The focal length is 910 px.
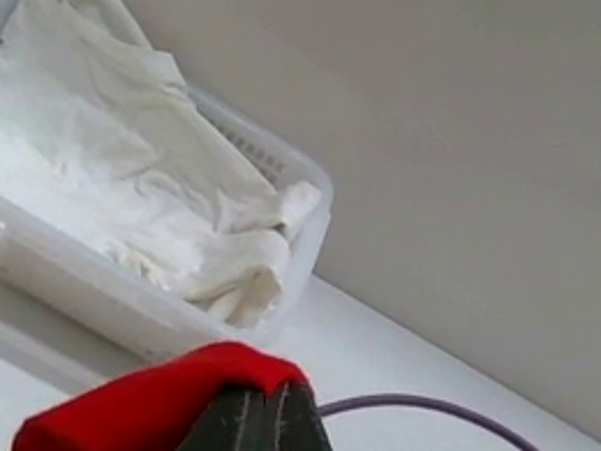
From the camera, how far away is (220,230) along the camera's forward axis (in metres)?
0.80

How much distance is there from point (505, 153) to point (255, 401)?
0.70m

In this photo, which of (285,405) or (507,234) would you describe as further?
(507,234)

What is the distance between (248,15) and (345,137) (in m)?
0.14

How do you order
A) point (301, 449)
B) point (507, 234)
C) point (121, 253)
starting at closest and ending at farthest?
point (301, 449), point (121, 253), point (507, 234)

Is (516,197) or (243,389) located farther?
(516,197)

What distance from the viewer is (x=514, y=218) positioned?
2.724 feet

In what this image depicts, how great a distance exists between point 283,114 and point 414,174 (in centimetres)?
13.1

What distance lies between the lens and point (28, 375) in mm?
648

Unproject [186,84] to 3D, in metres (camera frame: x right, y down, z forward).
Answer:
(-0.101, -0.124, 0.816)

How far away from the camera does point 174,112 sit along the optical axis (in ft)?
2.67

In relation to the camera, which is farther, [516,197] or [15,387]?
[516,197]

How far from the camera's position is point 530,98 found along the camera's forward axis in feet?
2.53

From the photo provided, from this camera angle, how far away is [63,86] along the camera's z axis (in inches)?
31.85

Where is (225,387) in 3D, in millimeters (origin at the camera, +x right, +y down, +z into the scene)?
(-12, 25, 138)

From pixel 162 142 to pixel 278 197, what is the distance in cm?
11.6

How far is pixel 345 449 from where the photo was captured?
29.64 inches

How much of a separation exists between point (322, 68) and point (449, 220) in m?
0.18

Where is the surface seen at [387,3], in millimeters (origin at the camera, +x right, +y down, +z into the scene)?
(71, -181, 760)

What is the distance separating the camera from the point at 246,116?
83.8 centimetres

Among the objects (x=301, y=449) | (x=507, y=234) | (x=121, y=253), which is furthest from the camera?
(x=507, y=234)

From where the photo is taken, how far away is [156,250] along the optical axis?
2.522 feet

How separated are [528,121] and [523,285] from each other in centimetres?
16.8
